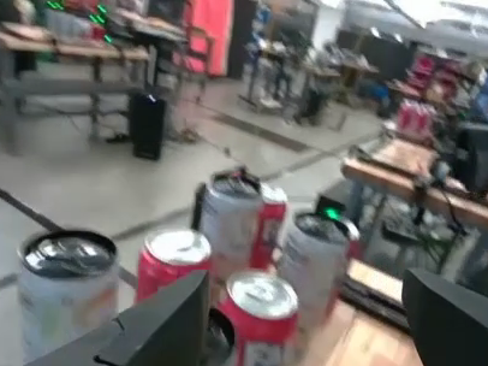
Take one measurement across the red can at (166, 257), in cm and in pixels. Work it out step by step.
True span ≈ 6.3 cm
Edges: (138, 270), (206, 240)
Span in pixels = √((206 − 138)² + (270 − 240)²) = 74 px
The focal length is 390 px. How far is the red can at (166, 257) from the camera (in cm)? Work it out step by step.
Depth = focal length × true span / span in pixels = 390 × 6.3 / 74 = 33.2 cm
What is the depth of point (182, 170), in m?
3.454
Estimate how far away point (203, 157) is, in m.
3.868
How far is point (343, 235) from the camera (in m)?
0.354
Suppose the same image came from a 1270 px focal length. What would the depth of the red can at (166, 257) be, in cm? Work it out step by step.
Depth = focal length × true span / span in pixels = 1270 × 6.3 / 74 = 108.1 cm
